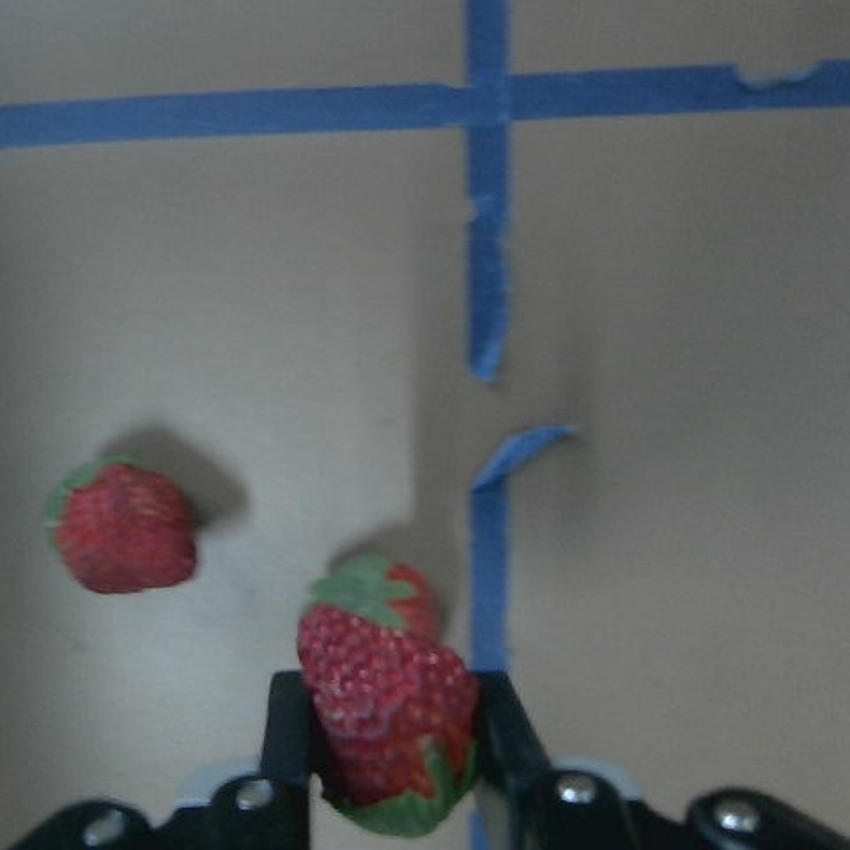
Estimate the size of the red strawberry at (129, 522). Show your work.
True size ~ 3.1 cm
Edges: (52, 537), (190, 512)
Size in pixels = sqrt((190 - 52)**2 + (537 - 512)**2) = 140 px
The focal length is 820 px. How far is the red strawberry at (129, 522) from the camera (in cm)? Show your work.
Depth = focal length * true size / size in pixels = 820 * 3.1 / 140 = 18.2 cm
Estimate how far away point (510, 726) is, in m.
0.135
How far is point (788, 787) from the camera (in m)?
0.204
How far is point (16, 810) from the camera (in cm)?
23.1
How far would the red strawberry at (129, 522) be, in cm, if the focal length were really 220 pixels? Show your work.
Depth = focal length * true size / size in pixels = 220 * 3.1 / 140 = 4.9 cm
